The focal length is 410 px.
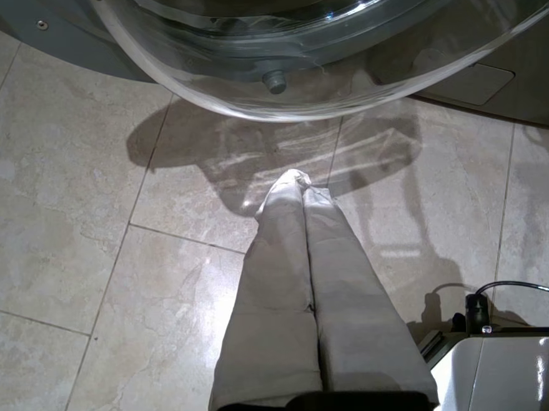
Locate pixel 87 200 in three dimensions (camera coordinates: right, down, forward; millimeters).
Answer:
(-368, -10, 789)

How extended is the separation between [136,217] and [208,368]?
31.5 cm

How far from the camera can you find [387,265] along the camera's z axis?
30.09 inches

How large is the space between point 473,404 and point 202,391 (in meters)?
0.439

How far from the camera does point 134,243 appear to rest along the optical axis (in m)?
0.770

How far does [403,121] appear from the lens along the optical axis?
33.32 inches

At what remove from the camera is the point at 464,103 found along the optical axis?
82.1 cm

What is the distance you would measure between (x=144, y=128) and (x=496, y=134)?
717 millimetres

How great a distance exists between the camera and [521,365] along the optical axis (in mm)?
478

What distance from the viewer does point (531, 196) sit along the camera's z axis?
0.807m

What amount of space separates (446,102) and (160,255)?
65.4 cm

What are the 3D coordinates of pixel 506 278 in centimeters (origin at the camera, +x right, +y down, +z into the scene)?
(43.0, 13.6, 76.3)

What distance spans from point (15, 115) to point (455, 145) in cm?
90.4

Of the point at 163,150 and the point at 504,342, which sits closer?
the point at 504,342

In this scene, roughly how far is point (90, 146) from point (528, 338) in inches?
31.56

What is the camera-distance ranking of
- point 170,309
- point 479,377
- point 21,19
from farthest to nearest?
1. point 170,309
2. point 479,377
3. point 21,19

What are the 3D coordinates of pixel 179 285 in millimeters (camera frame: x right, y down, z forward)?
(-178, 149, 751)

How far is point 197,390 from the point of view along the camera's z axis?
0.703 meters

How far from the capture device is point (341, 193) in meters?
0.800

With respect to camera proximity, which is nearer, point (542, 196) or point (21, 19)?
point (21, 19)

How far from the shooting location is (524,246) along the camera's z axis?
781 mm

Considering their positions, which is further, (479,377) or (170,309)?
(170,309)

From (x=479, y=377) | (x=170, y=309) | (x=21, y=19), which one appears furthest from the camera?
(x=170, y=309)
